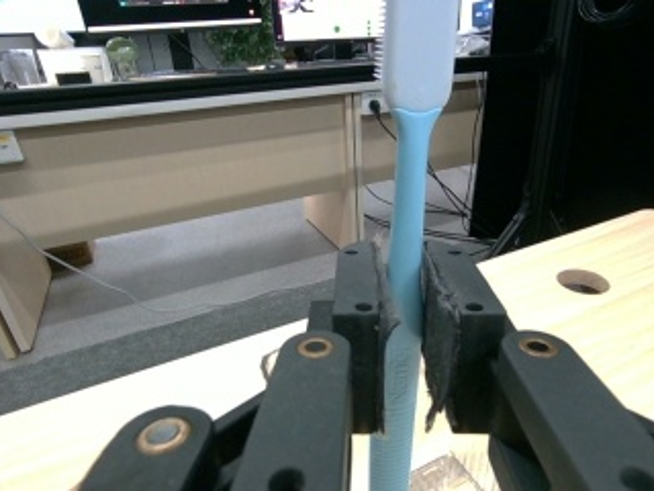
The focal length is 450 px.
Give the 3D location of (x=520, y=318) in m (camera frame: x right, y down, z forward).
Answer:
(0.171, 0.064, 0.379)

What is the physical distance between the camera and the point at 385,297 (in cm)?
8.5

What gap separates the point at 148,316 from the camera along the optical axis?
1.573 meters

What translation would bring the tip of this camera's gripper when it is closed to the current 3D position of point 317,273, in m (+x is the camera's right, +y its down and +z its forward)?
(-0.051, 0.101, 1.646)

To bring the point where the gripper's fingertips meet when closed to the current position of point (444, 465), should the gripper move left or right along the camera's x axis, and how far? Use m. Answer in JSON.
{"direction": "right", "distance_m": 0.051}

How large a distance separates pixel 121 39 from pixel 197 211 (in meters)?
0.708

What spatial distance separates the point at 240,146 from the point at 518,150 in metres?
0.874

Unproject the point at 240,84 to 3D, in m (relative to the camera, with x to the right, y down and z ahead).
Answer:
(-0.174, -0.327, 0.919)

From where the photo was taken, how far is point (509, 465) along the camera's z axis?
6.7 centimetres

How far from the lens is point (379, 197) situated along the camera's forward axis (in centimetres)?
205.9

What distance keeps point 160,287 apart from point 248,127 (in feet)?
2.419

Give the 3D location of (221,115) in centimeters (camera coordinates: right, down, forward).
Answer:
(-31.1, -38.8, 135.3)

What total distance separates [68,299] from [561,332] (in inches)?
69.84

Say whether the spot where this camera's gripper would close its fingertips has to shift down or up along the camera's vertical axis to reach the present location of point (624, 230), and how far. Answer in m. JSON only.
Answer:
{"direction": "up", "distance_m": 0.027}

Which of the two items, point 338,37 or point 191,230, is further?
point 191,230

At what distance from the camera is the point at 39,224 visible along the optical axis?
1.297 m

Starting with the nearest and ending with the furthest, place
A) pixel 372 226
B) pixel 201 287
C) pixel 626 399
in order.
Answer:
pixel 626 399, pixel 201 287, pixel 372 226

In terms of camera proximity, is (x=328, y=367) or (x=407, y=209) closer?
(x=328, y=367)

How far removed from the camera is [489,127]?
1336mm

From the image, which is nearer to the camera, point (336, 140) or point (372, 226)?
point (336, 140)

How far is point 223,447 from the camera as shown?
6.5cm

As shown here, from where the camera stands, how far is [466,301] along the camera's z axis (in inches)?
3.05

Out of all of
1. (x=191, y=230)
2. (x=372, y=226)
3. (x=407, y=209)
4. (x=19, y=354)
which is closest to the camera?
(x=407, y=209)

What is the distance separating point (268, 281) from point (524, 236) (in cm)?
94.4

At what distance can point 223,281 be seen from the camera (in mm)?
1754

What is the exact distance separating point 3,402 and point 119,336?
0.327m

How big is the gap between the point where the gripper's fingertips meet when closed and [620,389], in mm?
281
